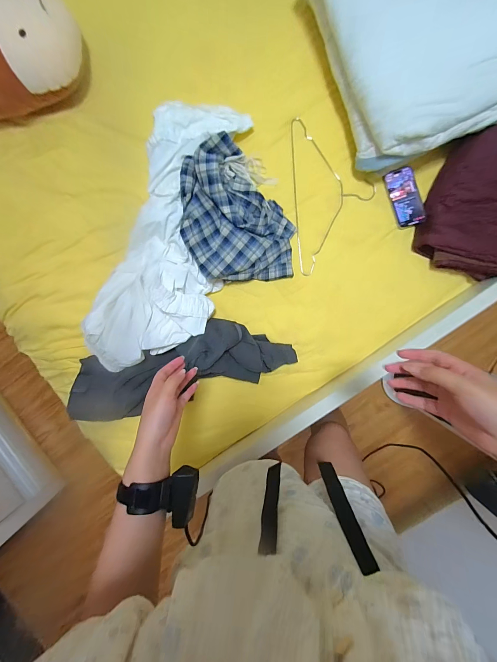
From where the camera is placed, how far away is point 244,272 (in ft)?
2.302

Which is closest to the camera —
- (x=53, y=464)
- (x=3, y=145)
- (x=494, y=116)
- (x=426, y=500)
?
(x=494, y=116)

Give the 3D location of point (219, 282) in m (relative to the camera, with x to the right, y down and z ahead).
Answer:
(-0.075, -0.128, 0.756)

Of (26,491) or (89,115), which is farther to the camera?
(26,491)

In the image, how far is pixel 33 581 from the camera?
1.826 metres

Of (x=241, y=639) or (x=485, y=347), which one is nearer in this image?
(x=241, y=639)

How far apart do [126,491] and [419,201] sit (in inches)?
34.53

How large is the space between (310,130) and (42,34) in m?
0.629

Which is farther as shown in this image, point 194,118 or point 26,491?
point 26,491

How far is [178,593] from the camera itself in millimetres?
240

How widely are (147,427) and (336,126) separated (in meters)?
0.810

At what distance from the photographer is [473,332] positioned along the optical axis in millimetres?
1355

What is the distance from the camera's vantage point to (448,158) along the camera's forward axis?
719 millimetres

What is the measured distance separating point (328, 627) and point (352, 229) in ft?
2.487

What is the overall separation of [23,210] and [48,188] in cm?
9.4

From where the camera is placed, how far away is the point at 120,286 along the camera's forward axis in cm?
73.1

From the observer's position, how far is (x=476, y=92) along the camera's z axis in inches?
21.54

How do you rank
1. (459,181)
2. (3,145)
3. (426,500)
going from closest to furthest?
(459,181) < (3,145) < (426,500)

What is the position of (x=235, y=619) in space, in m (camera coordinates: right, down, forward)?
(-0.010, 0.213, 0.213)

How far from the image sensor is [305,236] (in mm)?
748

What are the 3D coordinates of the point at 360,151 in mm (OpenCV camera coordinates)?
(264, -421, 675)

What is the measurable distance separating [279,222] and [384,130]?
280mm

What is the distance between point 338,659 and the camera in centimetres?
19.3
